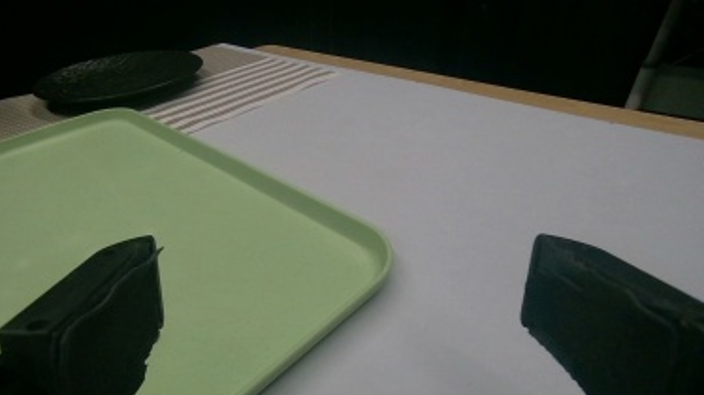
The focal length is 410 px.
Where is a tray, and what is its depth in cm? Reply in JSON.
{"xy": [273, 262], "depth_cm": 23.4}
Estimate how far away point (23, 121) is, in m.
0.465
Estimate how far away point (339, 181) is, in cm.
31.0
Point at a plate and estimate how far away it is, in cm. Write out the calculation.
Pixel: (115, 79)
Opposite edges: (35, 92), (199, 68)
Apparent size = sqrt((199 - 35)**2 + (92 - 68)**2) = 166 px
Actual size ~ 19.9 cm
Distance from the camera = focal length * actual size / apparent size = 410 * 19.9 / 166 = 49.2 cm
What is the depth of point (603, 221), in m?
0.253
